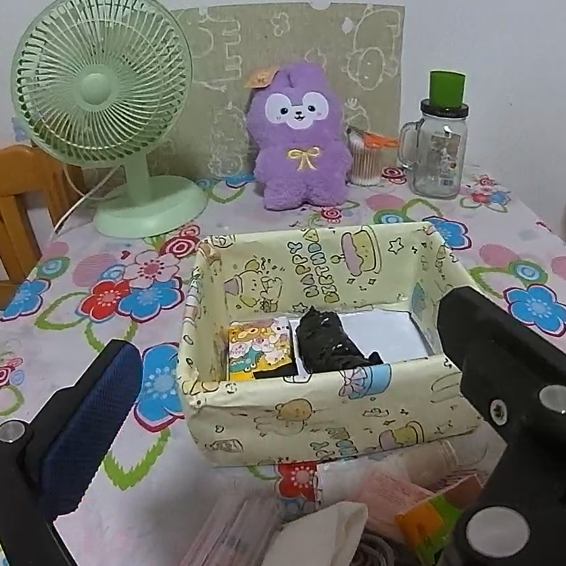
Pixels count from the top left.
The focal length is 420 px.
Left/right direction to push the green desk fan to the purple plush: right.
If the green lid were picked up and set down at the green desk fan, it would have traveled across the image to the left.
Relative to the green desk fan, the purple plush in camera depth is farther.
